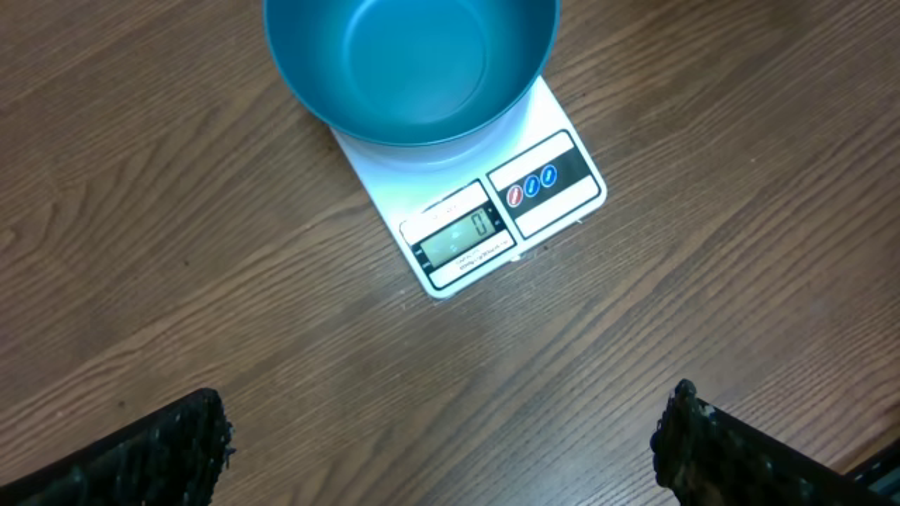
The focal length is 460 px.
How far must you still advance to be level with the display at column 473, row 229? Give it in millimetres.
Approx. 233 millimetres.
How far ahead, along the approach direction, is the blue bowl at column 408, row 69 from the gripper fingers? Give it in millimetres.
Approx. 275 millimetres.
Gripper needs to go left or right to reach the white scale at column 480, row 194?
Right.
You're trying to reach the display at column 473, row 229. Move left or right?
Right.
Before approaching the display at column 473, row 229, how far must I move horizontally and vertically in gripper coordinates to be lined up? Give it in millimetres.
16 millimetres right / 57 millimetres down.
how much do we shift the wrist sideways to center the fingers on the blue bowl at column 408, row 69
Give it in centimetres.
3.0 centimetres left.
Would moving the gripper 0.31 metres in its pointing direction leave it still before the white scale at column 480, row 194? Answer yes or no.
No.
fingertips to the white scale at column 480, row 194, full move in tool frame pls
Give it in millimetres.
21 millimetres right / 34 millimetres down / 244 millimetres forward.
